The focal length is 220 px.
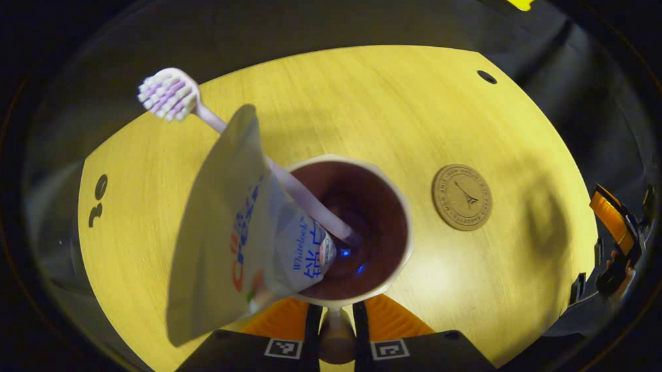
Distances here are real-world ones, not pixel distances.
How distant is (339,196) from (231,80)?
318mm

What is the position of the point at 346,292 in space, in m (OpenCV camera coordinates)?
(0.007, 0.056, 0.087)

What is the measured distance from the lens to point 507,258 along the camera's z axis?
0.619 feet

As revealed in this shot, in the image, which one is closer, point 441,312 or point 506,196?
point 441,312

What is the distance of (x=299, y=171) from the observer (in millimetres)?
98

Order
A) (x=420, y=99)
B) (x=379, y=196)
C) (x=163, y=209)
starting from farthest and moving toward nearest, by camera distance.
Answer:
1. (x=420, y=99)
2. (x=163, y=209)
3. (x=379, y=196)

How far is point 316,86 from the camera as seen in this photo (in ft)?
0.933

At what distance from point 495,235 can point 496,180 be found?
0.090m

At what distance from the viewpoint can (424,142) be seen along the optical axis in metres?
0.250

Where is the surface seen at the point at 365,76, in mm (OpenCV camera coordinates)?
(53, -200, 296)

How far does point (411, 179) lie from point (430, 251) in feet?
0.308

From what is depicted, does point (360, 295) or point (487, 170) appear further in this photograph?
point (487, 170)

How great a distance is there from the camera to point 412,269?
19.1cm

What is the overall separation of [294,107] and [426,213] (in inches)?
8.88

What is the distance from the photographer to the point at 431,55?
1.133 ft

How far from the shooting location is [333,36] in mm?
280

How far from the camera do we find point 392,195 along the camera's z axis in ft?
0.308

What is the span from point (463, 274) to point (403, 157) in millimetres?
173

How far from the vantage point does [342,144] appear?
0.805 feet

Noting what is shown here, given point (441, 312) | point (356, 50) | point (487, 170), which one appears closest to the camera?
point (441, 312)

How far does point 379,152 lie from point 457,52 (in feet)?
1.522

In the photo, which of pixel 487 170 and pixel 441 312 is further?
pixel 487 170

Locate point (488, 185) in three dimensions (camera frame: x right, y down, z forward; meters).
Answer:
(0.212, -0.003, 0.228)
